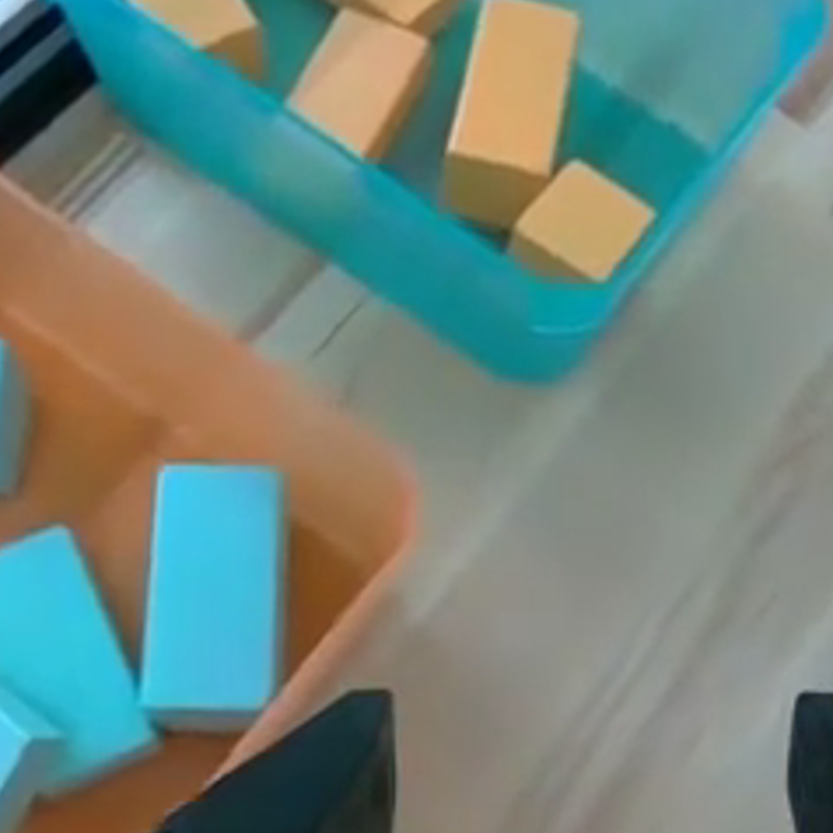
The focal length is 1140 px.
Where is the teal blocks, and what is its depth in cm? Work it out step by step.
Location: (12, 579)
Endpoints: (7, 543), (104, 768)
Apparent size = √((104 − 7)² + (768 − 543)²) = 245 px
Physical size ≈ 6.1 cm
Depth = focal length × physical size / apparent size = 1140 × 6.1 / 245 = 28.4 cm
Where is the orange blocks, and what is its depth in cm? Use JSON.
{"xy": [414, 71], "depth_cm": 33.9}
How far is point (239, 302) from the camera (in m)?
0.325
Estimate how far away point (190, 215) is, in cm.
33.3
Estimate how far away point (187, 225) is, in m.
0.332
